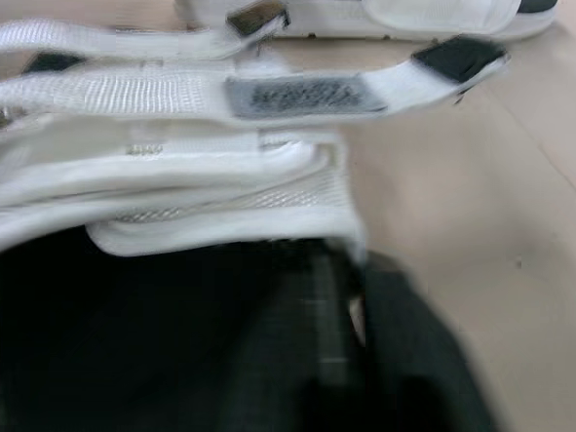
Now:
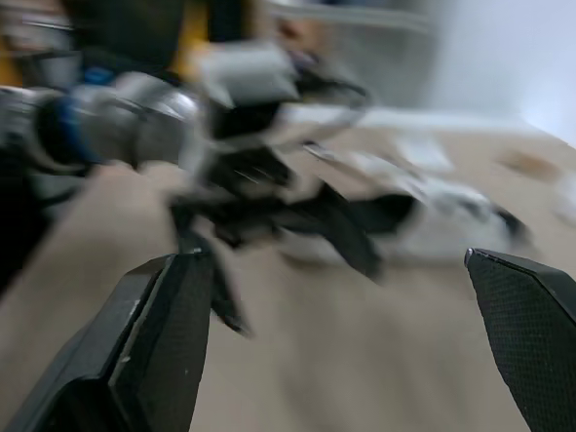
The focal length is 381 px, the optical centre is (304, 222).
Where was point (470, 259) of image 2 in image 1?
on the gripper
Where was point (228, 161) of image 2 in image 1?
out of view
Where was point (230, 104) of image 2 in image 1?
out of view
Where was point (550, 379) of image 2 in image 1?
on the gripper
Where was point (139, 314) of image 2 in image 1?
on the gripper
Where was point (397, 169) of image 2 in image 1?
out of view
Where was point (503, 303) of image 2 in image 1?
on the gripper
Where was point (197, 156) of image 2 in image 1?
out of view
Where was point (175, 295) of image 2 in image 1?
on the gripper
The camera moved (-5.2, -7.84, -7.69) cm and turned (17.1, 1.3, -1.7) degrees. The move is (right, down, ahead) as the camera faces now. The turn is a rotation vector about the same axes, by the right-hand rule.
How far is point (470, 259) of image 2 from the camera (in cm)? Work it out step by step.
Same point in image 1: it moves with the camera, so can't triangulate
Estimated depth ≈ 10.7 cm
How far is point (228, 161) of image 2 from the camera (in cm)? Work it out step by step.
Same point in image 1: out of view, so can't triangulate
Estimated depth ≈ 21.6 cm
